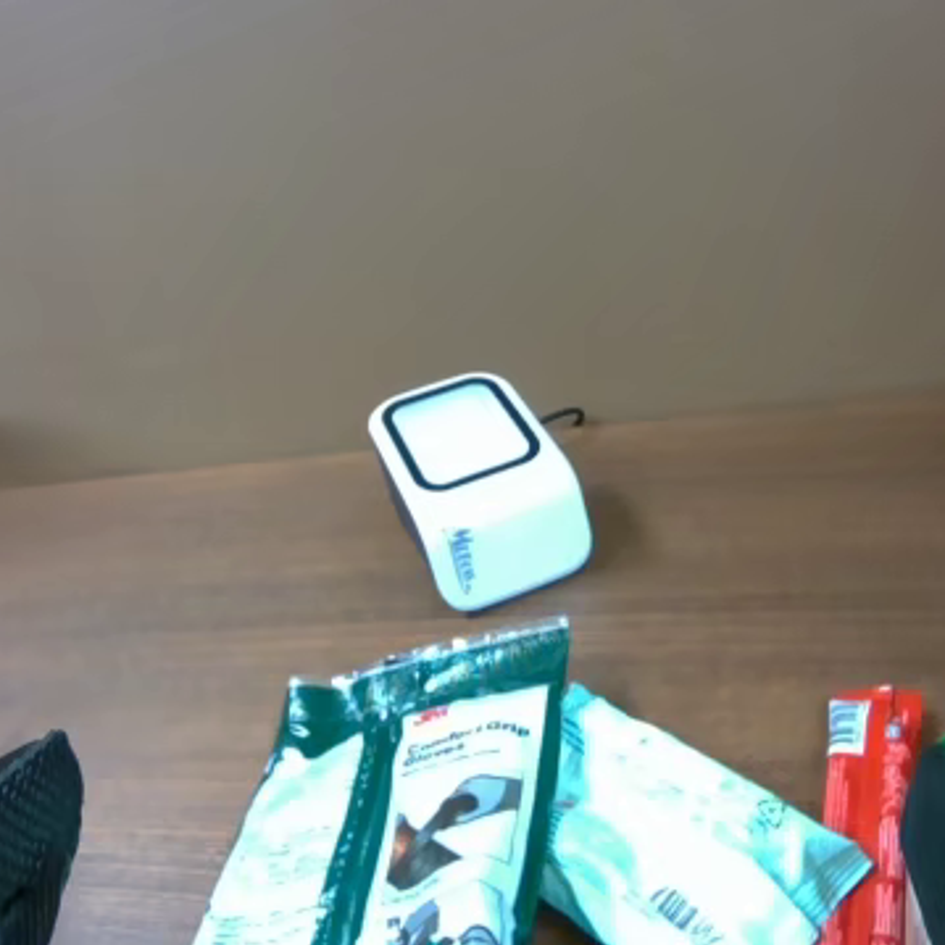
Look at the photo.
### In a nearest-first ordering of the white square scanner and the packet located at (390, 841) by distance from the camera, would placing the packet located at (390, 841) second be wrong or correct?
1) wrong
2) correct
1

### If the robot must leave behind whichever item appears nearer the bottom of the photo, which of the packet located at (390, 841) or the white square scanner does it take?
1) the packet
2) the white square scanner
2

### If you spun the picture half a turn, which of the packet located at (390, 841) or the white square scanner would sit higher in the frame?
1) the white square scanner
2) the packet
2

